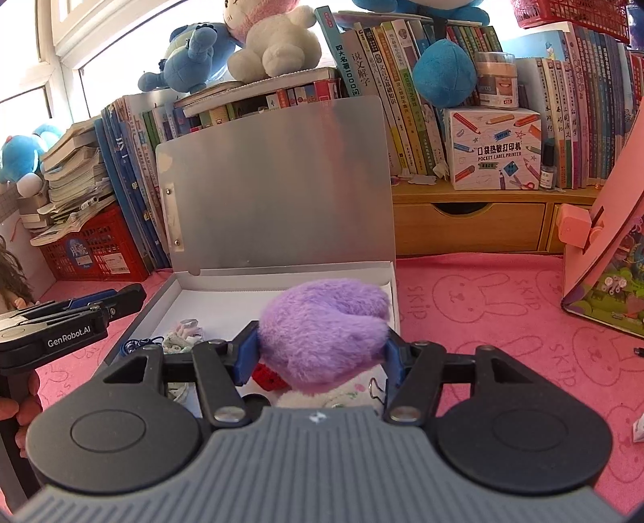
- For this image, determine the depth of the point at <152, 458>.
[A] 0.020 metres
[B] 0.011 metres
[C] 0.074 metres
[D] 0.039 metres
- D
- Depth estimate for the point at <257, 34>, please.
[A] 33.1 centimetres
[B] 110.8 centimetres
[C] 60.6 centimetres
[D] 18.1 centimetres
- A
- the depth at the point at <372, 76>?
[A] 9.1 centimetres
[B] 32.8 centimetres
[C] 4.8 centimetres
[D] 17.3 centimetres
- B
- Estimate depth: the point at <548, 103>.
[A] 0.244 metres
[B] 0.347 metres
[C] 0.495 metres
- A
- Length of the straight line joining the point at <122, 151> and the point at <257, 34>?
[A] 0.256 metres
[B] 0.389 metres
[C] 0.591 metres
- A
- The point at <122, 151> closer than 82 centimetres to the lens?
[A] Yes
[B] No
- A
